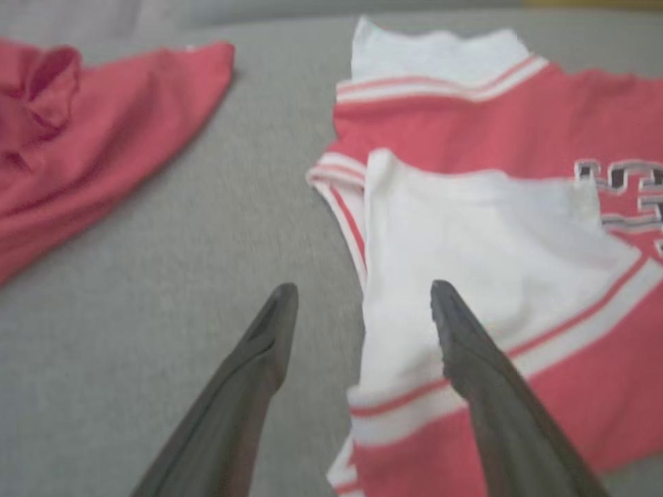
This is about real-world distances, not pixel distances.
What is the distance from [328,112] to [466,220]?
0.12 m

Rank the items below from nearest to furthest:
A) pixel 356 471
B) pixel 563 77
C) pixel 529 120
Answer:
pixel 356 471 < pixel 529 120 < pixel 563 77

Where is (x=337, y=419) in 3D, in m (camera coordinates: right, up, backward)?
(0.002, -0.067, -0.129)

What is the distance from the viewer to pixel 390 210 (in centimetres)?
17.6

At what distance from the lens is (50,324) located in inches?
6.04

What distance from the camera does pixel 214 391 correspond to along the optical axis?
0.07m

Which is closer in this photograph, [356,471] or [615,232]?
[356,471]

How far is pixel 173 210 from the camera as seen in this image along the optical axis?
185 mm

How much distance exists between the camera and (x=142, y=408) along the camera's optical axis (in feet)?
0.44

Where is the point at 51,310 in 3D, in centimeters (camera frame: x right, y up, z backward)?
(-12.5, -2.8, -15.7)

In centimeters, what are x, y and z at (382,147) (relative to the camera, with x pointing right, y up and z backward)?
(3.1, 6.1, -20.3)

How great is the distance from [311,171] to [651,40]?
0.37 metres

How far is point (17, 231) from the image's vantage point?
0.506ft

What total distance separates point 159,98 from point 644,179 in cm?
28.9

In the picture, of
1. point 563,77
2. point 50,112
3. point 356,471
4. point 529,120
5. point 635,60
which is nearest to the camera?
point 356,471

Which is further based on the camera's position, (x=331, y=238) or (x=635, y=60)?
(x=635, y=60)

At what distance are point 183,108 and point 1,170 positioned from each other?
0.301ft

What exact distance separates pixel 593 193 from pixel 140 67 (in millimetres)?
272

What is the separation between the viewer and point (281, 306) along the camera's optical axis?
0.315 ft

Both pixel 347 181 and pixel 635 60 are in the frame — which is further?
pixel 635 60

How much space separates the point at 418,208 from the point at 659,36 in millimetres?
367

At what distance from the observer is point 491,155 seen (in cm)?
19.8

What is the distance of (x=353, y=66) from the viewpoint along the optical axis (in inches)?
10.30
